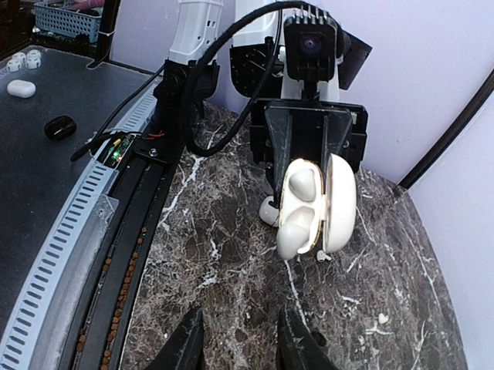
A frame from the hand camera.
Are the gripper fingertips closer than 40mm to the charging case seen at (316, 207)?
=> no
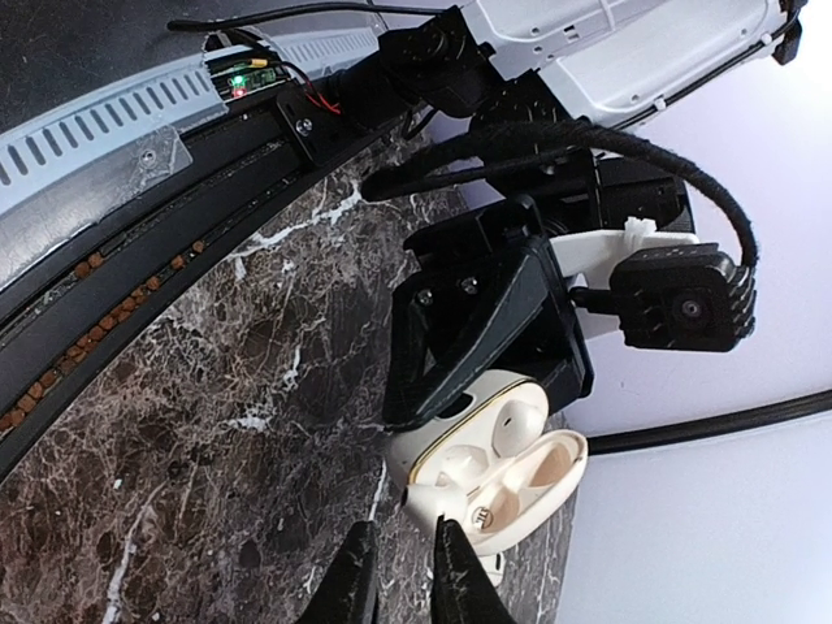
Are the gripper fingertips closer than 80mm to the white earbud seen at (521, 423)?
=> yes
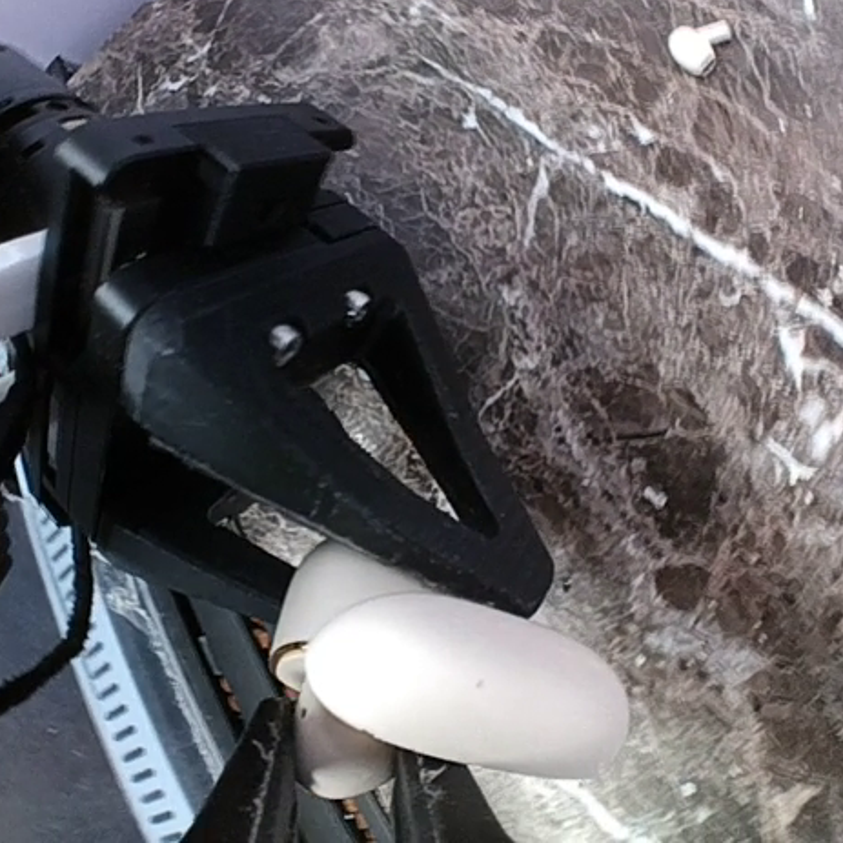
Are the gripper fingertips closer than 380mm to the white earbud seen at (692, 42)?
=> yes
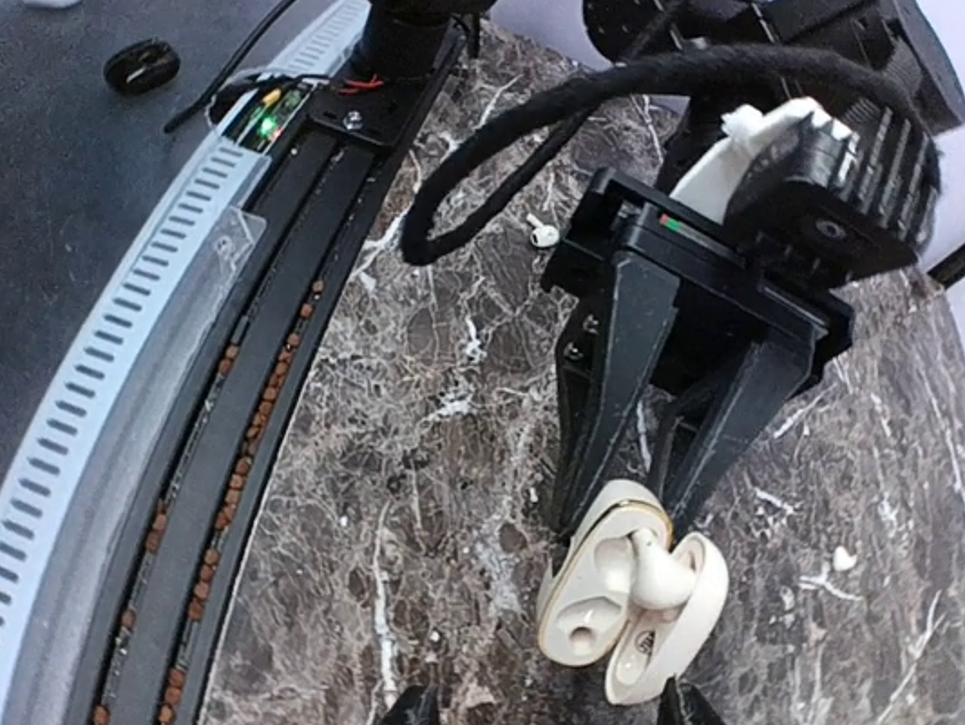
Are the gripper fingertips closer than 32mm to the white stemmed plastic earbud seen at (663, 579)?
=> no
